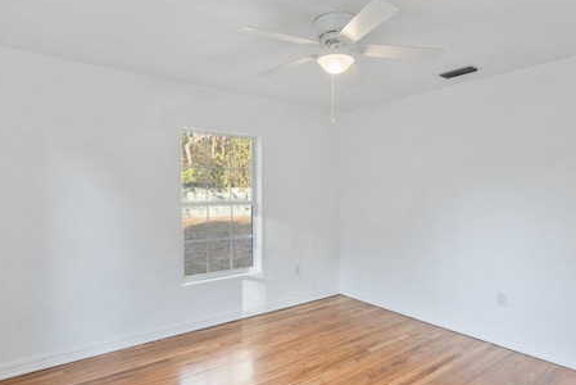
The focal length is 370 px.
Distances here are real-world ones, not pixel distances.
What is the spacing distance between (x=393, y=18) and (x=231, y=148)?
89.0 inches

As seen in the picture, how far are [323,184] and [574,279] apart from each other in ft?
8.92

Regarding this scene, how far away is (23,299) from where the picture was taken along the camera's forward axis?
281 cm

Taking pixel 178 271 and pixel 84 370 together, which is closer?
pixel 84 370

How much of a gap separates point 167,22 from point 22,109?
54.9 inches

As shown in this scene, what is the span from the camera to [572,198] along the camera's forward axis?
2.83 meters

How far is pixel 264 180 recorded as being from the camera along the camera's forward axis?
416cm

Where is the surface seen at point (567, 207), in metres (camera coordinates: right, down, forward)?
(2.21, 0.12, 2.85)

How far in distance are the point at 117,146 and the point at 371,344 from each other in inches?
111

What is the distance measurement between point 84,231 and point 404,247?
3.17 m

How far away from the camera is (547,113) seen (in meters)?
2.99

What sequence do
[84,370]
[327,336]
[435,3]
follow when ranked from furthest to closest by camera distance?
[327,336]
[84,370]
[435,3]

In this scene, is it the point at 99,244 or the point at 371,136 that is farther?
the point at 371,136

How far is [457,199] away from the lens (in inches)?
142

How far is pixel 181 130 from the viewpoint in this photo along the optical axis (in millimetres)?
3602

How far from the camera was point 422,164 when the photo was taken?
394 centimetres

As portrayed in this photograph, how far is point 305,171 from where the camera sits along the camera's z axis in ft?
14.8

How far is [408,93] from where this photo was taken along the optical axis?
393cm

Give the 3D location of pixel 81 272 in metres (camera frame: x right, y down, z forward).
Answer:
(-1.69, 0.66, 3.05)

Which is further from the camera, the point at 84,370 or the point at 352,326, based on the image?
the point at 352,326

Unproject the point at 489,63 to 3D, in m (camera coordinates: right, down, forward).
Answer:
(1.63, -1.03, 3.01)

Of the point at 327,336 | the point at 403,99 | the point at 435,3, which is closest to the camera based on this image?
the point at 435,3

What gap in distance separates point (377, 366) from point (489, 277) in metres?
1.39
